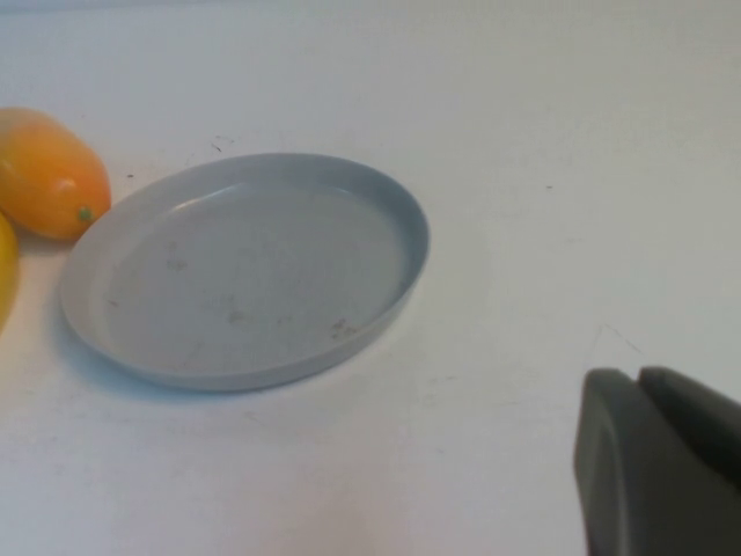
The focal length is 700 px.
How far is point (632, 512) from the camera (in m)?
0.075
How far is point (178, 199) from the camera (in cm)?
44.1
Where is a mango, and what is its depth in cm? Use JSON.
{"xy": [46, 174], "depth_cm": 40.1}
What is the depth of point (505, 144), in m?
0.473
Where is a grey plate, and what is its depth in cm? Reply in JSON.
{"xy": [243, 271], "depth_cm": 39.1}
